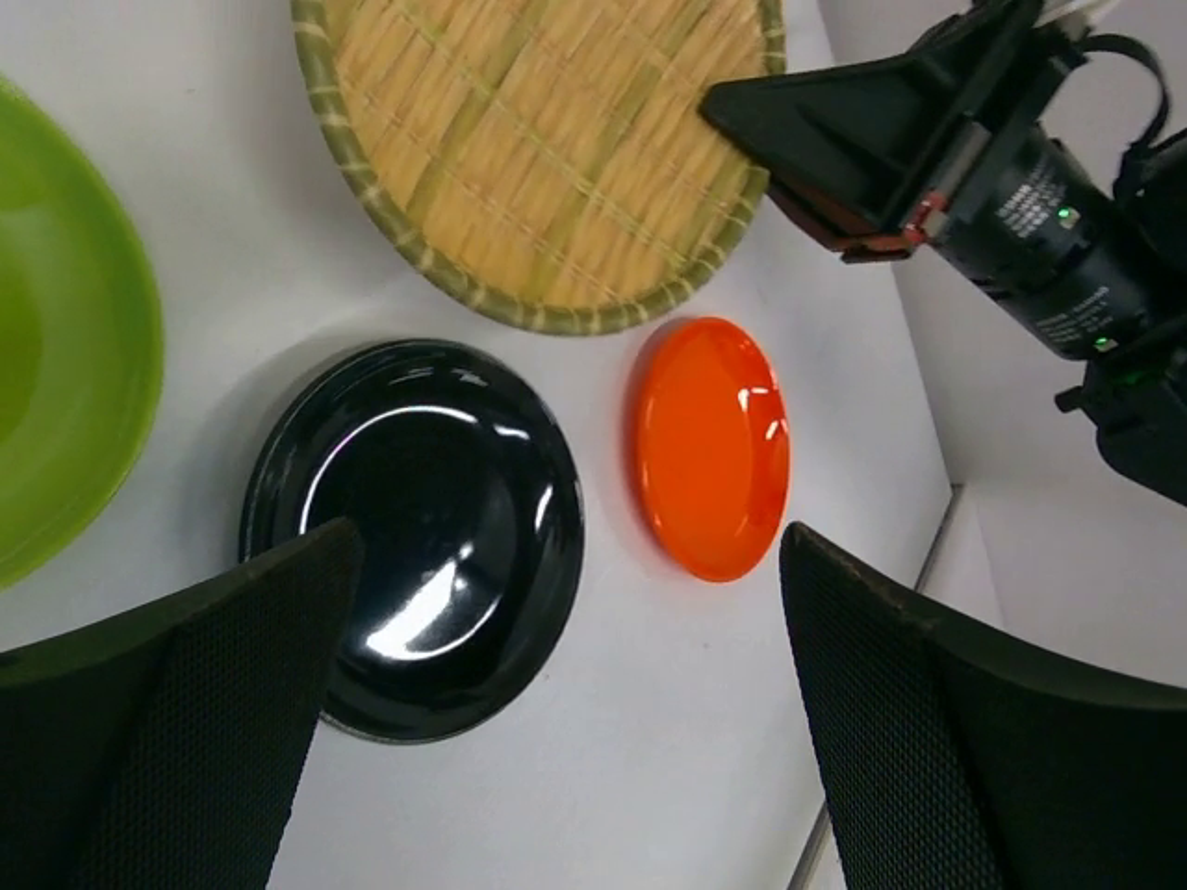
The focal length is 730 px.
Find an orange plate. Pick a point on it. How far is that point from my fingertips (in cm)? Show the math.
Where the fingertips would meet: pixel (563, 533), depth ≈ 14.9 cm
Orange plate: pixel (711, 418), depth ≈ 42.9 cm
Ahead = object depth − fingertip depth = 42.9 − 14.9 = 28.0 cm
Right of the fingertips ≈ 7.5 cm
Down from the fingertips ≈ -3.6 cm
Total distance = √(ahead² + right² + down²) = √(28.0² + 7.5² + (-3.6)²) = 29.2 cm
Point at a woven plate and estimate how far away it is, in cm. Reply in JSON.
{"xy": [525, 143], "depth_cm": 23.9}
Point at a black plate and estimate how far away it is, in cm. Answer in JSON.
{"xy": [418, 440], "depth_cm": 27.8}
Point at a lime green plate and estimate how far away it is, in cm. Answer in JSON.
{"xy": [80, 310], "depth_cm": 20.0}
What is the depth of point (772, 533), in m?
0.452
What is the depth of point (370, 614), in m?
0.259
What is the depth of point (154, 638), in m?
0.084
